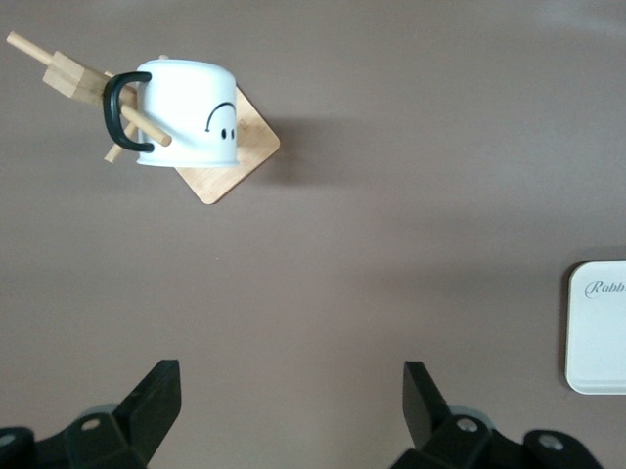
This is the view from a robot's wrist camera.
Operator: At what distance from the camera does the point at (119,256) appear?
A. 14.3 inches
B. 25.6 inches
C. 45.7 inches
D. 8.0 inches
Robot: B
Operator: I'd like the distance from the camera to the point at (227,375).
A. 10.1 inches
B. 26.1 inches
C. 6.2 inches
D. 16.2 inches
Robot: B
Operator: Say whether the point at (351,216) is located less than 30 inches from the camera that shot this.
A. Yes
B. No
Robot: A
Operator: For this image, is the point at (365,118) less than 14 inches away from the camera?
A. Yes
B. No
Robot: B
